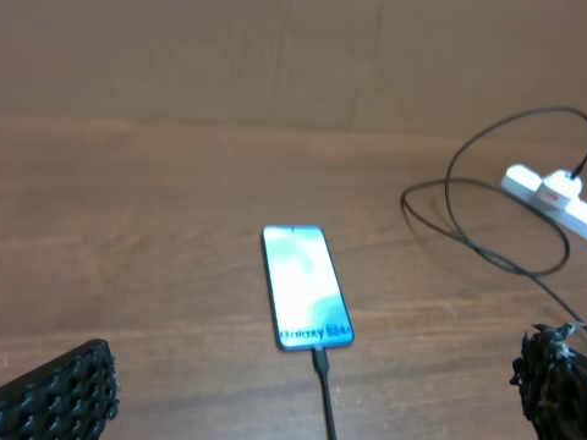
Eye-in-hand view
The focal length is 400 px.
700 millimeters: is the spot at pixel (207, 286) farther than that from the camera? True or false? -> False.
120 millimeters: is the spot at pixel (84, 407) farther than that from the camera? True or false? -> False.
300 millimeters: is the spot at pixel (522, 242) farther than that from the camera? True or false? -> True.
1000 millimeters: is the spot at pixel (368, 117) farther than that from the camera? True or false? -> False.
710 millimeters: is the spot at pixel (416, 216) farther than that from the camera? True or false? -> False.
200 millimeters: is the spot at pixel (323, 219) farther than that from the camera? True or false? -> True.
